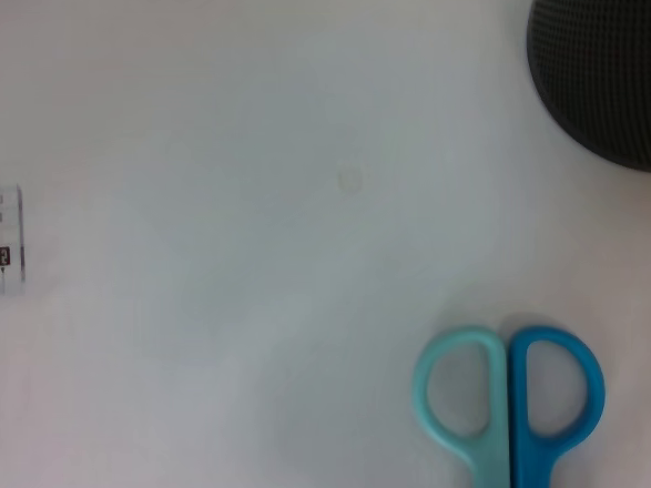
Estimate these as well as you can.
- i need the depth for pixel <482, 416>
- 18.9 centimeters
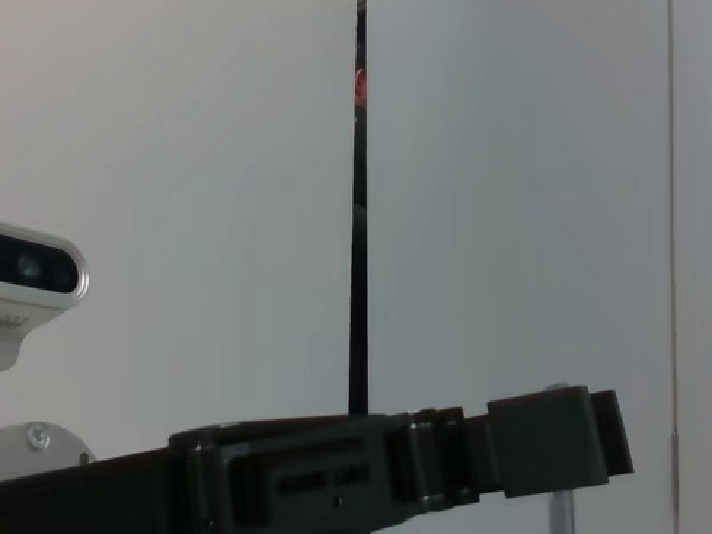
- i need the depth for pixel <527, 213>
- 67.4 centimeters
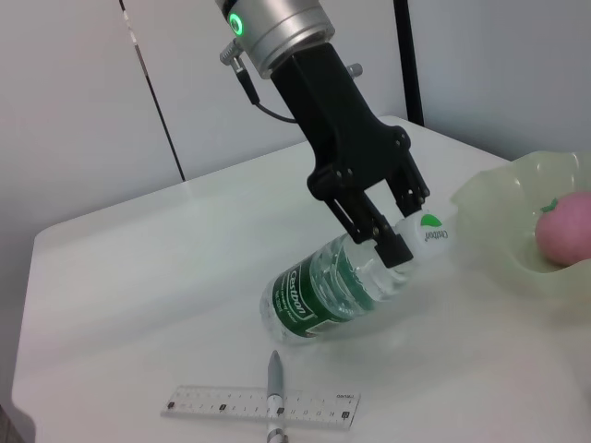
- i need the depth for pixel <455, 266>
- 52.6 centimeters
